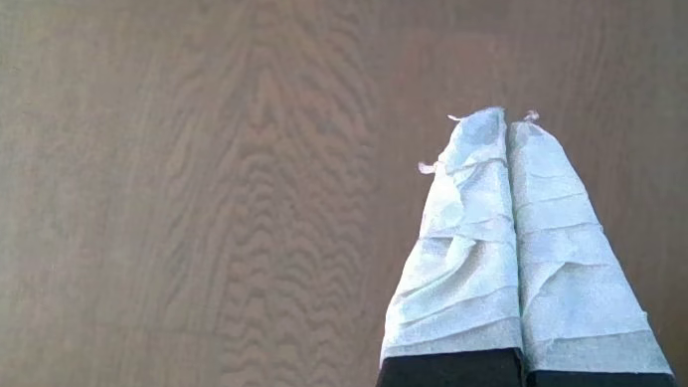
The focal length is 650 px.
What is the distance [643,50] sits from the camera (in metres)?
0.611

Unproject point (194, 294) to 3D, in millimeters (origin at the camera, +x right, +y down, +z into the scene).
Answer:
(-144, 99, 676)

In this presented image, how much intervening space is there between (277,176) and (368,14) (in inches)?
7.39

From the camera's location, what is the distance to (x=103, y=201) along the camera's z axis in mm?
694

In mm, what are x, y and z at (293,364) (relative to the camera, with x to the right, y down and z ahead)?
(-46, 167, 657)

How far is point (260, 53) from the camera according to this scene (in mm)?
671

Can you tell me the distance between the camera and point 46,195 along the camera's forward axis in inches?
27.79

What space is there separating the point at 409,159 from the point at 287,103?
135 millimetres

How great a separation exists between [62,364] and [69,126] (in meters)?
0.238

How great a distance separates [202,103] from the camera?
67.9cm

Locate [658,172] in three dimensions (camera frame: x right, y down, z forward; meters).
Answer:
(0.312, -0.020, 0.607)

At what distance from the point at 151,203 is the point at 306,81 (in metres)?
0.198

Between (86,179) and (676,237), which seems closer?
(676,237)

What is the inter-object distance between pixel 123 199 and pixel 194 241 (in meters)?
0.084

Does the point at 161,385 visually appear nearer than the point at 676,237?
No

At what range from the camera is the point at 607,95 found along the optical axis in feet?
2.022

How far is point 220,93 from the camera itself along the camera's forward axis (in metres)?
0.677

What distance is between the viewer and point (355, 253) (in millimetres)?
649

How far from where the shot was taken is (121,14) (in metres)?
0.695

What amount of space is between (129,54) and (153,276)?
22.6cm

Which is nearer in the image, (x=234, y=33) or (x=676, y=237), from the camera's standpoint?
(x=676, y=237)
